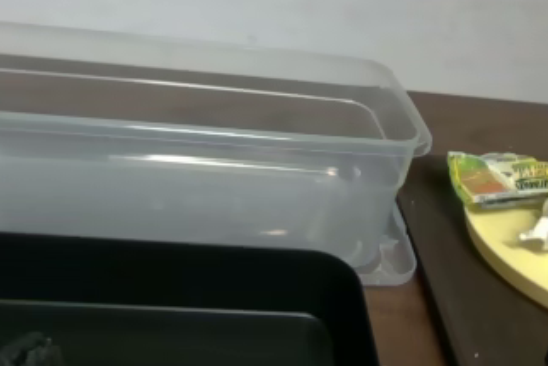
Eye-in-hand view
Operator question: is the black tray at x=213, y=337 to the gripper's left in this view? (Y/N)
Y
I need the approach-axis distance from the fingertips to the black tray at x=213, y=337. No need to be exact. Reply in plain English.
The approach depth from the fingertips to the black tray at x=213, y=337 is about 16 centimeters.
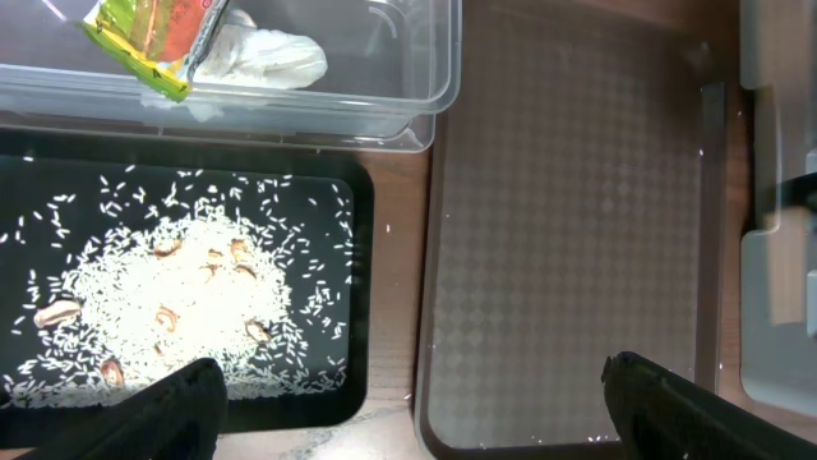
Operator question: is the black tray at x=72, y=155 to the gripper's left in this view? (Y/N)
Y
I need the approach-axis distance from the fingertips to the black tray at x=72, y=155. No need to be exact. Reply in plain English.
The approach depth from the fingertips to the black tray at x=72, y=155 is about 21 centimeters.
